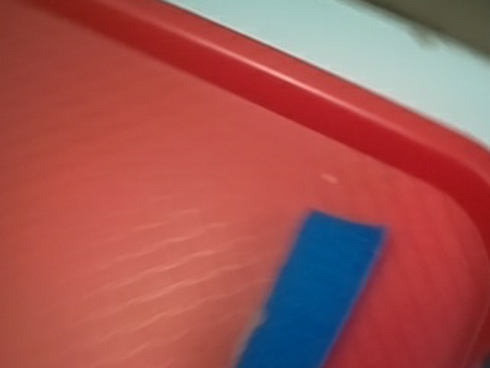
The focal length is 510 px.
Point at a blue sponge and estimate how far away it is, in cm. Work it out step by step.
Position in the image: (304, 312)
Edge pixels: (269, 296), (340, 330)
Size in pixels = sqrt((340 - 269)**2 + (330 - 296)**2) = 79 px
Physical size ~ 2.7 cm
Distance from the camera = focal length * physical size / size in pixels = 510 * 2.7 / 79 = 17.4 cm
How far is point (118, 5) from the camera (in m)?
0.17
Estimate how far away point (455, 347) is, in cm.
17.4
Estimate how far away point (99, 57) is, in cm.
18.2
